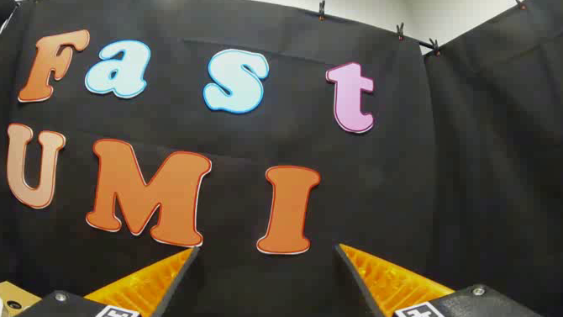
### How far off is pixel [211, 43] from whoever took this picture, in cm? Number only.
80.6

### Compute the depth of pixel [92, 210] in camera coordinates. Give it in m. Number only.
0.634

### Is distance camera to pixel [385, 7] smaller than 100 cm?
No

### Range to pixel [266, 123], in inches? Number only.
32.1

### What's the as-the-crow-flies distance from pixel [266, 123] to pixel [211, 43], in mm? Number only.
368

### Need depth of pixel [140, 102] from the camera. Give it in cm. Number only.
71.6

